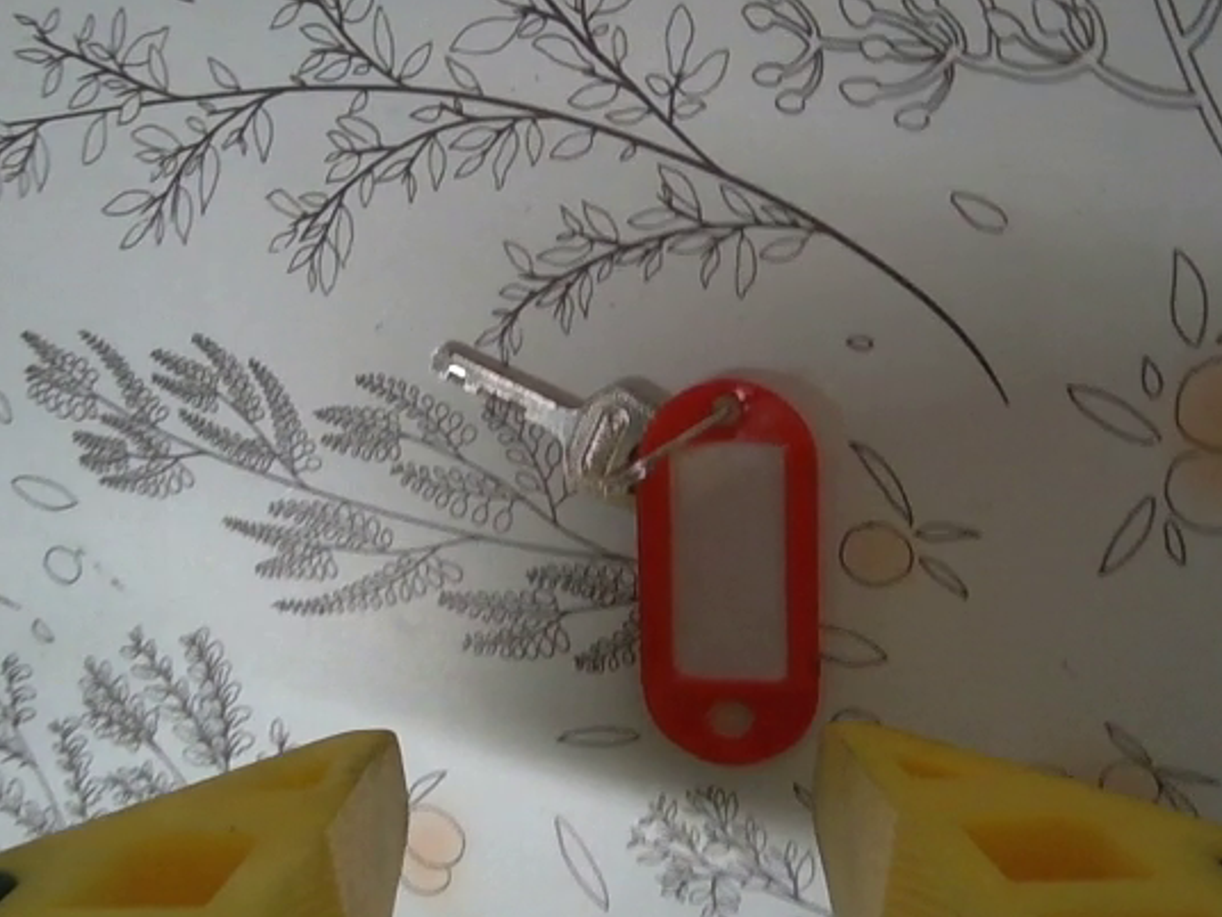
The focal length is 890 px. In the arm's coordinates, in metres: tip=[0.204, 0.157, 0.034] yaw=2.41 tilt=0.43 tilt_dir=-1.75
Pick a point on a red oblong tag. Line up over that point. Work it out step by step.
Red oblong tag: pixel (730, 692)
Going straight down, the gripper lands at: (647, 693)
Gap right in the picture ≈ 0.011 m
Gap up in the picture ≈ 0.002 m
Picture right, in the arm's axes = (cos(yaw), sin(yaw)) = (cos(2.41), sin(2.41)) = (-0.744, 0.668)
Picture up, in the arm's axes = (-sin(yaw), cos(yaw)) = (-0.668, -0.744)
Move = gap right * picture right + gap up * picture up = 0.011 * (-0.744, 0.668) + 0.002 * (-0.668, -0.744) = (-0.010, 0.006) m
Target = tip + move = (0.204, 0.157) + (-0.010, 0.006) = (0.194, 0.163) m
Distance to move = sqrt((-0.010)^2 + 0.006^2) = 0.012 m
Already lined up (within 0.02 m)? 0.012 < 0.02, so yes
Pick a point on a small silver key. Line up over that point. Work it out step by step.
Small silver key: pixel (525, 388)
Going straight down, the gripper lands at: (647, 693)
Gap right in the picture ≈ -0.016 m
Gap up in the picture ≈ 0.040 m
Picture right, in the arm's axes = (cos(yaw), sin(yaw)) = (cos(2.41), sin(2.41)) = (-0.744, 0.668)
Picture up, in the arm's axes = (-sin(yaw), cos(yaw)) = (-0.668, -0.744)
Move = gap right * picture right + gap up * picture up = -0.016 * (-0.744, 0.668) + 0.040 * (-0.668, -0.744) = (-0.015, -0.040) m
Target = tip + move = (0.204, 0.157) + (-0.015, -0.040) = (0.189, 0.117) m
Distance to move = sqrt((-0.015)^2 + (-0.040)^2) = 0.043 m
Already lined up (within 0.02 m)? 0.043 >= 0.02, so no
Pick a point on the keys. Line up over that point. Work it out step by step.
Keys: pixel (726, 566)
Going straight down, the gripper lands at: (647, 693)
Gap right in the picture ≈ 0.010 m
Gap up in the picture ≈ 0.017 m
Picture right, in the arm's axes = (cos(yaw), sin(yaw)) = (cos(2.41), sin(2.41)) = (-0.744, 0.668)
Picture up, in the arm's axes = (-sin(yaw), cos(yaw)) = (-0.668, -0.744)
Move = gap right * picture right + gap up * picture up = 0.010 * (-0.744, 0.668) + 0.017 * (-0.668, -0.744) = (-0.019, -0.006) m
Target = tip + move = (0.204, 0.157) + (-0.019, -0.006) = (0.185, 0.151) m
Distance to move = sqrt((-0.019)^2 + (-0.006)^2) = 0.01992 m
Already lined up (within 0.02 m)? 0.01992 < 0.02, so yes
